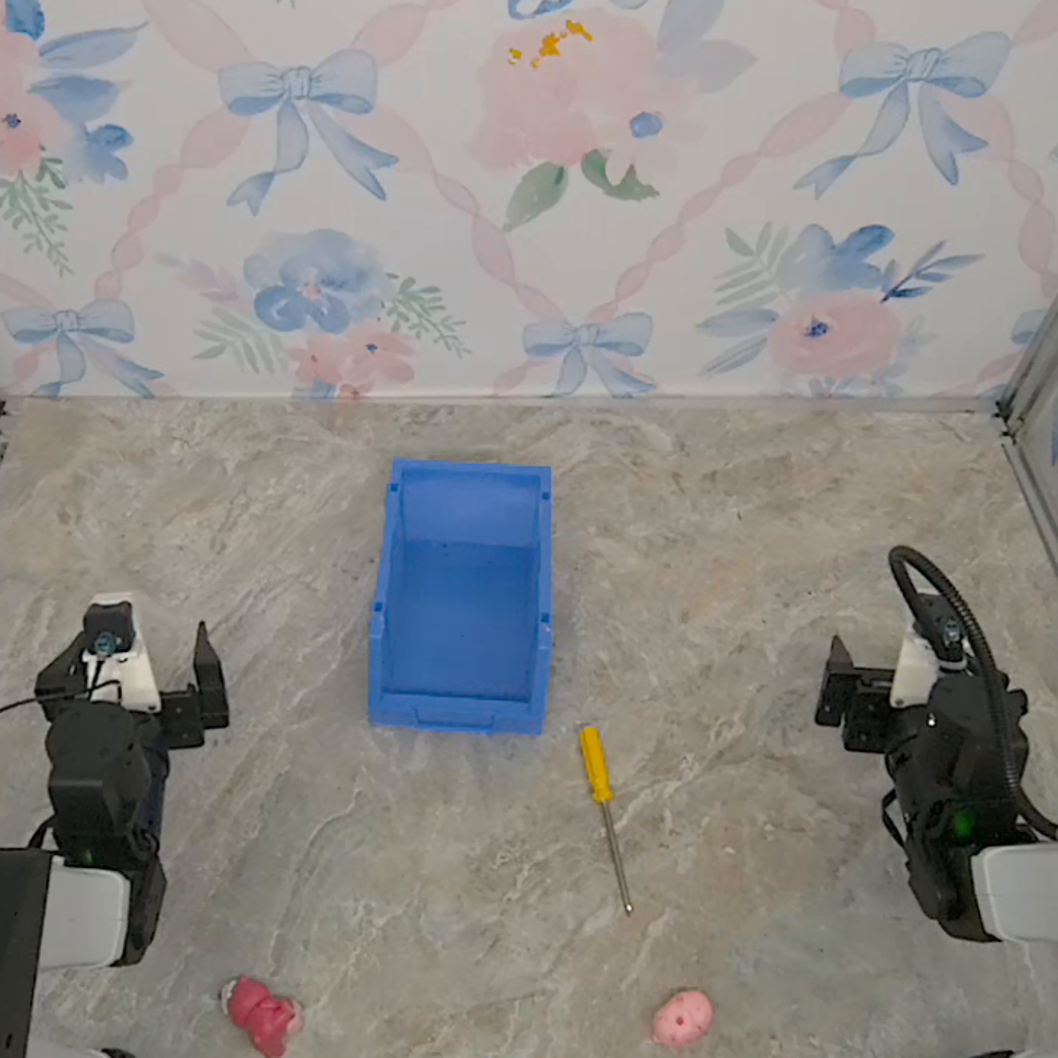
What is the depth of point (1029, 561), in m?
1.091
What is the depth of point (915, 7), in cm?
91.6
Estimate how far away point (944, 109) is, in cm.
98.7
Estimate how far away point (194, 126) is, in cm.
100.2
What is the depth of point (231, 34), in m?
0.938
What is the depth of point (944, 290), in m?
1.141
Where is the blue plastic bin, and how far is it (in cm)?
(465, 596), 107.2 cm
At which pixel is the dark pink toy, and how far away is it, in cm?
(270, 1021), 79.0 cm
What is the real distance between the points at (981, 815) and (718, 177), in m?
0.626
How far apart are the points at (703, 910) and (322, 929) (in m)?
0.308
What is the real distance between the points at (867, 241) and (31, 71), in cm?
81.8
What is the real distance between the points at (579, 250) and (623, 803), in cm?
54.7
